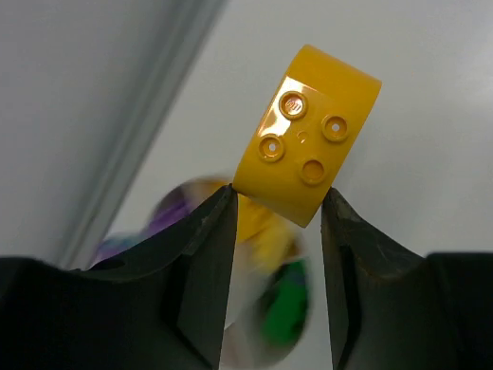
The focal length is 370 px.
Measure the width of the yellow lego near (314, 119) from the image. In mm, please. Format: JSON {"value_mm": 30}
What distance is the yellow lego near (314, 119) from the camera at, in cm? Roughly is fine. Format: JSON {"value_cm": 12}
